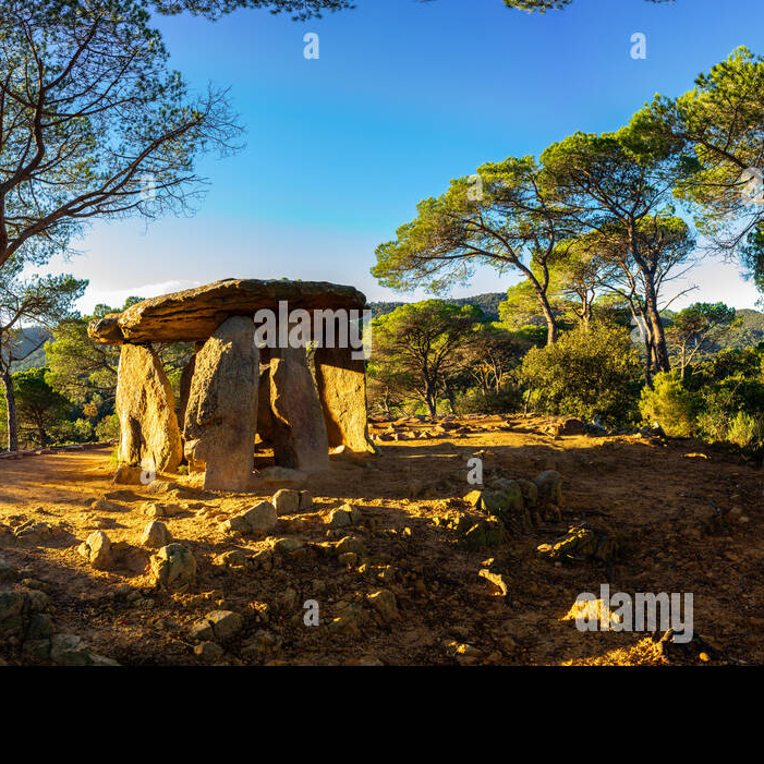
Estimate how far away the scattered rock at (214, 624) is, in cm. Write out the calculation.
Edges: (193, 624), (241, 628)
Physical size ≈ 28.5 cm
Size in pixels = sqrt((241 - 193)^2 + (628 - 624)^2) = 48 px
Focal length ≈ 560 px
Distance = focal length * physical size / size in pixels = 560 * 28.5 / 48 = 332.5 cm
